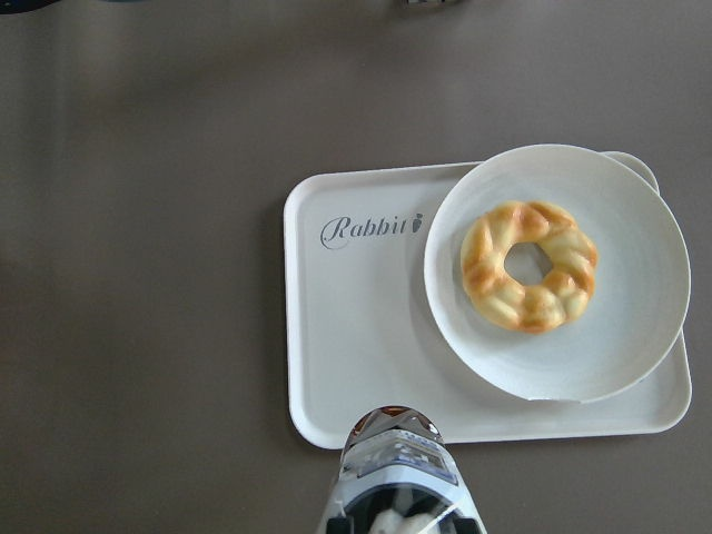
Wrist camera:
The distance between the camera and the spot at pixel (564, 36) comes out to 0.46 m.
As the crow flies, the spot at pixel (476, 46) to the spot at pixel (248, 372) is 0.35 m.
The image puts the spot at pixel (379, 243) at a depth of 0.43 m.
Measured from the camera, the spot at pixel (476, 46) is 0.46 m away.
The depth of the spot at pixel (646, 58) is 0.45 m.
